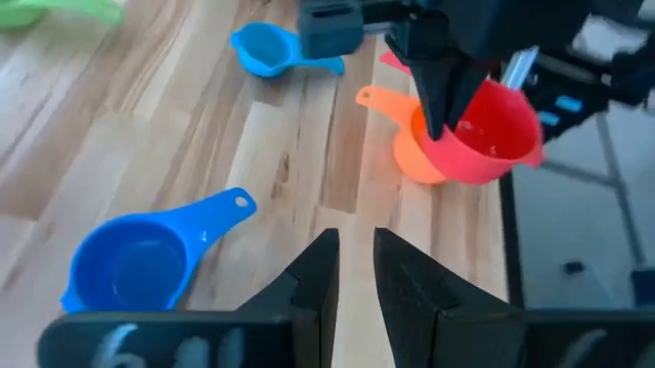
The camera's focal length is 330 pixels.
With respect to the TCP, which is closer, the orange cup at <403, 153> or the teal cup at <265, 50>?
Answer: The nearer one: the orange cup.
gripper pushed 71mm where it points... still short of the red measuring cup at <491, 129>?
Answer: Yes
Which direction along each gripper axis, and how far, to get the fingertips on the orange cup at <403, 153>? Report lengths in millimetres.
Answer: The gripper should go 71mm right, 36mm down and 262mm forward.
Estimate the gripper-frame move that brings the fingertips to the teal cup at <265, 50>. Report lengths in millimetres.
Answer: Measured from the fingertips in the gripper's frame, the teal cup at <265, 50> lies 83mm left, 73mm up and 301mm forward.
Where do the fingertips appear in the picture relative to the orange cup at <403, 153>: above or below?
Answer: The fingertips appear below the orange cup at <403, 153> in the picture.
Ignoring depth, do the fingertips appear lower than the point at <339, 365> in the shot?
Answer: No.
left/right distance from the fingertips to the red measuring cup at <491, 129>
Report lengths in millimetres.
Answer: From here, 123mm right.
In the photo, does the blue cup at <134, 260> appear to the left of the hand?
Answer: Yes
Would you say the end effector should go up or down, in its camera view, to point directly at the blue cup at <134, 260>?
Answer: It's down.
